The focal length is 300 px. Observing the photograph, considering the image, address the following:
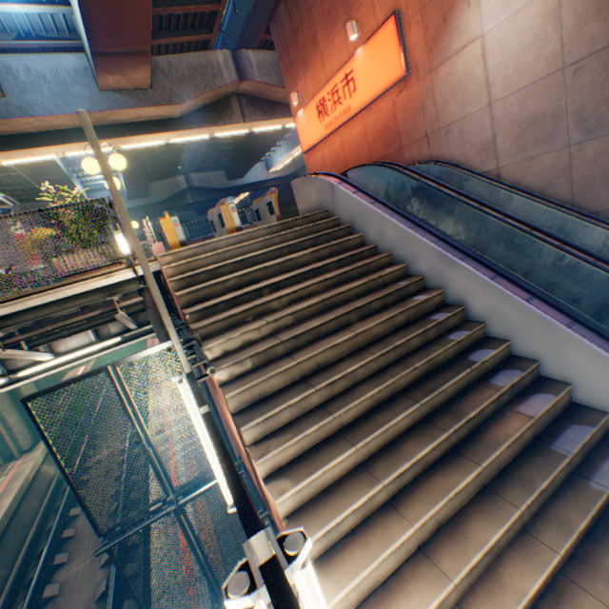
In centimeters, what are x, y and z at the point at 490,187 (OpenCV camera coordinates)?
(474, -297, 777)

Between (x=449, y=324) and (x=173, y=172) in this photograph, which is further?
(x=173, y=172)

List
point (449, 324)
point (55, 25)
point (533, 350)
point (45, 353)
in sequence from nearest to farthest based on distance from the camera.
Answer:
point (533, 350) < point (449, 324) < point (45, 353) < point (55, 25)

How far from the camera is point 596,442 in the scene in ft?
12.2

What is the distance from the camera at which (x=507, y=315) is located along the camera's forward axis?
176 inches

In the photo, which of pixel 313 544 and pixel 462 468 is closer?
pixel 313 544

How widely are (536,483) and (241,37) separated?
21855 millimetres

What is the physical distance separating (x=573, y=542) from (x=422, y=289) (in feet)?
12.2

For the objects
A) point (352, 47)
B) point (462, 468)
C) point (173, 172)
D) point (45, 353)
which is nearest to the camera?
point (462, 468)

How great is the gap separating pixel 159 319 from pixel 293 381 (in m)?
3.81

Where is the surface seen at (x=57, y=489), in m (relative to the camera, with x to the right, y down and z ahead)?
(-10.20, 7.65, 12.58)

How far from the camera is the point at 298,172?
41.9 meters

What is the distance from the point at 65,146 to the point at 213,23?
28.5 ft

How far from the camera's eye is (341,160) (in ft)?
42.6

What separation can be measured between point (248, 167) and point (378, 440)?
1394 inches

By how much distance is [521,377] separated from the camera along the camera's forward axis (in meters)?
4.17

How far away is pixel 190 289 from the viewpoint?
5109 mm

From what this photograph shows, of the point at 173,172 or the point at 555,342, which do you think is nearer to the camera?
the point at 555,342

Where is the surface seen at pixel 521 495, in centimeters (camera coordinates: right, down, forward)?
(224, 196, 313)

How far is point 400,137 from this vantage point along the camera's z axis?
33.2ft

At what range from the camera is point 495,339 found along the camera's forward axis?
4715mm

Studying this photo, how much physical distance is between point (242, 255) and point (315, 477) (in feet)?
14.3

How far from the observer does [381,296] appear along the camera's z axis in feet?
16.9
